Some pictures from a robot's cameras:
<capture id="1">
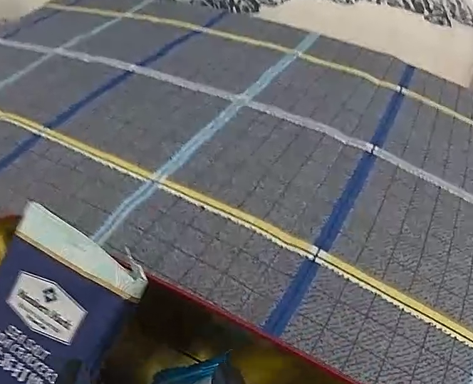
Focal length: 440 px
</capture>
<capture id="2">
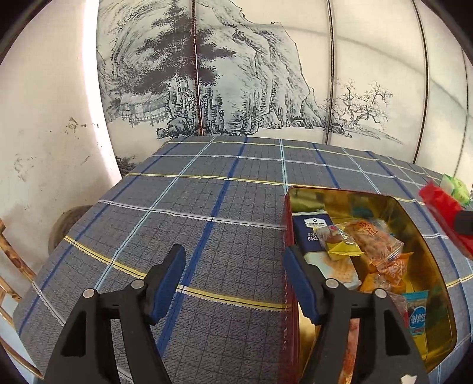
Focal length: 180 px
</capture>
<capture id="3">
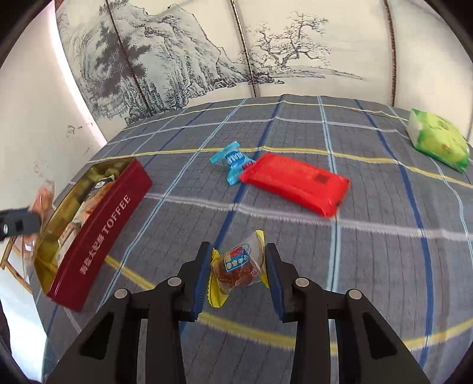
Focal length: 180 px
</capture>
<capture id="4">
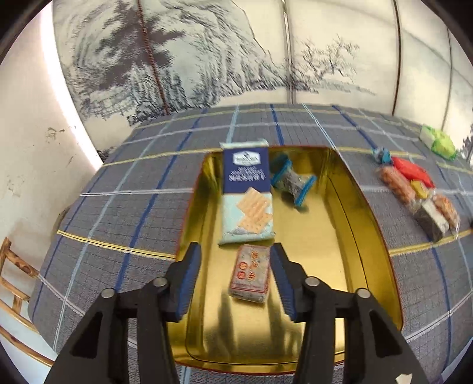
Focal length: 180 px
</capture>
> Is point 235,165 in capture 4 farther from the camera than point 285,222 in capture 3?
yes
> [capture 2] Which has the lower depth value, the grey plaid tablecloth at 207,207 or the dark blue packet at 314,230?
the dark blue packet
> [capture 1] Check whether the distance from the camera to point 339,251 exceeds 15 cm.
yes
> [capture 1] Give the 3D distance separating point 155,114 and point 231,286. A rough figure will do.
approximately 16 cm
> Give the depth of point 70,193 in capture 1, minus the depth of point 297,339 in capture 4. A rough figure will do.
13 cm
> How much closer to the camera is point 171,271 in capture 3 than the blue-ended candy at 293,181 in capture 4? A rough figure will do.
6 cm
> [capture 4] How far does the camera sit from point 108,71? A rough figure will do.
approximately 46 cm
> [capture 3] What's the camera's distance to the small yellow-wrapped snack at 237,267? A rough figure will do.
approximately 11 cm
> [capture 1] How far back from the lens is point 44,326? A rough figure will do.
approximately 13 cm
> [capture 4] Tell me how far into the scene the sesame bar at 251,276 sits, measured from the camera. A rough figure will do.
approximately 14 cm
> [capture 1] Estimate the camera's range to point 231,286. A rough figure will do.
approximately 21 cm
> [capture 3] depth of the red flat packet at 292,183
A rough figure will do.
approximately 18 cm
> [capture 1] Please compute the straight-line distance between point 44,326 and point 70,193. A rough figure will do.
approximately 14 cm
